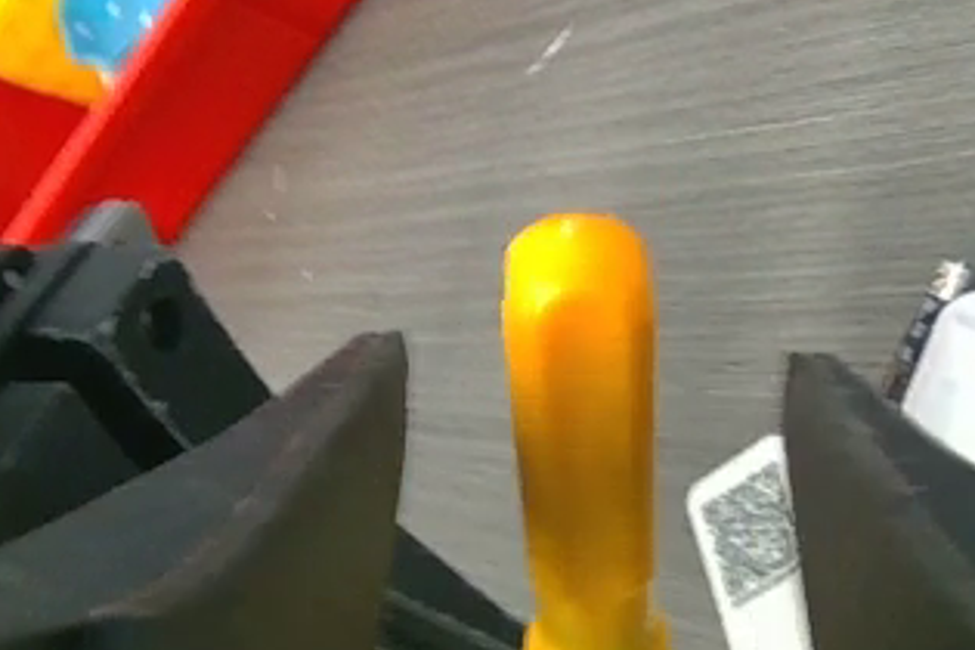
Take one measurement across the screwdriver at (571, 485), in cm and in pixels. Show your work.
Real size ≈ 1.5 cm
Edges: (521, 487), (651, 482)
Size in pixels = sqrt((651 - 521)^2 + (487 - 482)^2) = 130 px
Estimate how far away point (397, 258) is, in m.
0.48
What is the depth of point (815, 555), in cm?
13.0
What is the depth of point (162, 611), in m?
0.07
